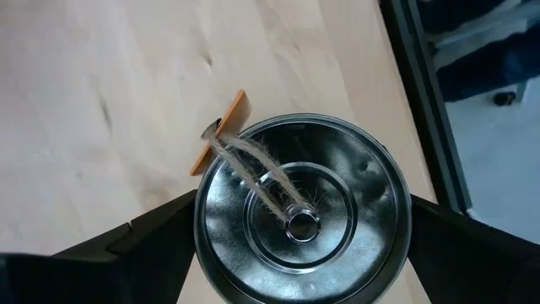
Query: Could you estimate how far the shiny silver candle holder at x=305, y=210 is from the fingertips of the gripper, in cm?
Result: ~2.3 centimetres.
